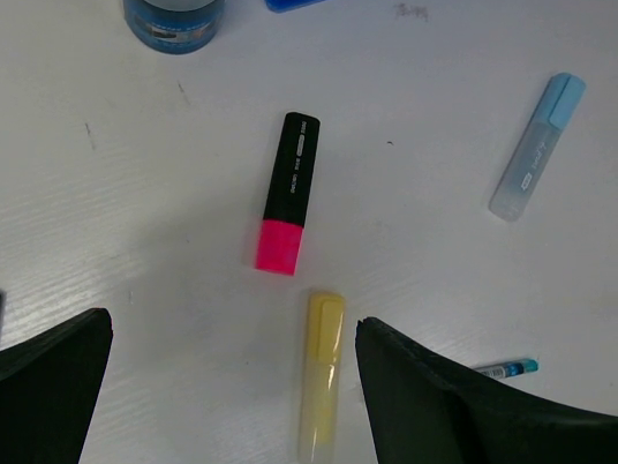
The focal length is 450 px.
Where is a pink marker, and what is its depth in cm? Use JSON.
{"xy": [288, 196], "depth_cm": 28.9}
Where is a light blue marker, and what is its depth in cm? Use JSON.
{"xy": [565, 89], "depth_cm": 32.7}
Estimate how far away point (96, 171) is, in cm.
27.9
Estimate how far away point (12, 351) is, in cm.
10.4
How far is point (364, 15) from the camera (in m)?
0.311
